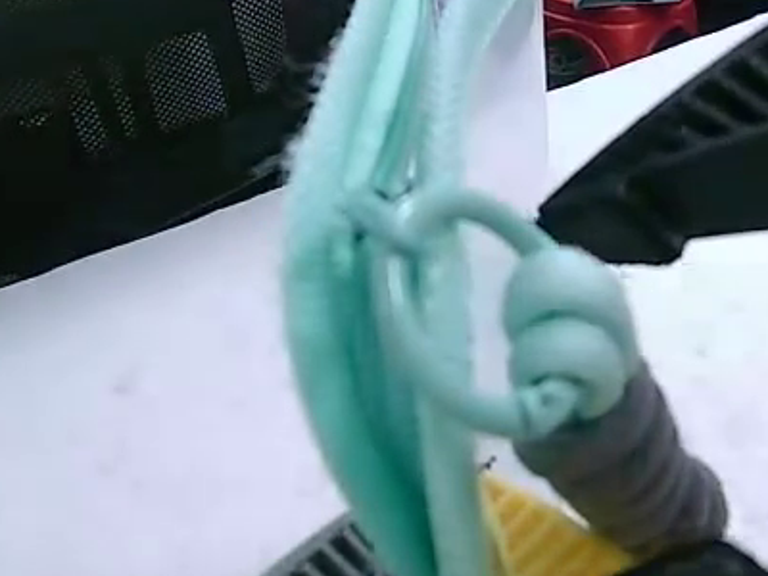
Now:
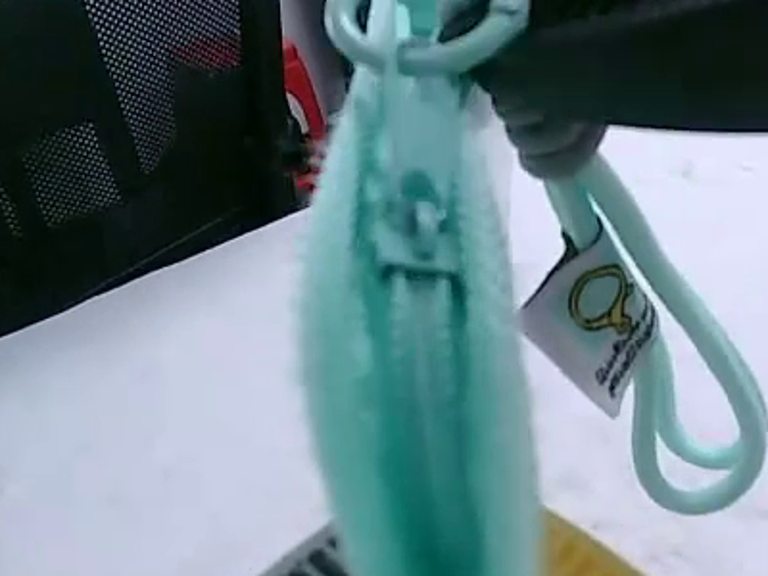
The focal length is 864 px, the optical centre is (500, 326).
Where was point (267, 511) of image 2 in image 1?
hidden
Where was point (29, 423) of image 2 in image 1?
[141, 321]
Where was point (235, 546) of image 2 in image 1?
hidden
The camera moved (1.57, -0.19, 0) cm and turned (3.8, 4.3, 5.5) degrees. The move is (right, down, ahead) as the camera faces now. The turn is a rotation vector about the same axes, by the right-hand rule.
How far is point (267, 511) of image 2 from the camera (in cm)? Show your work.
Match in image 1: hidden, so can't triangulate
Estimated depth ≈ 34.0 cm
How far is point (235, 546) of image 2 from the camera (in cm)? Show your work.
Match in image 1: hidden, so can't triangulate
Estimated depth ≈ 32.7 cm
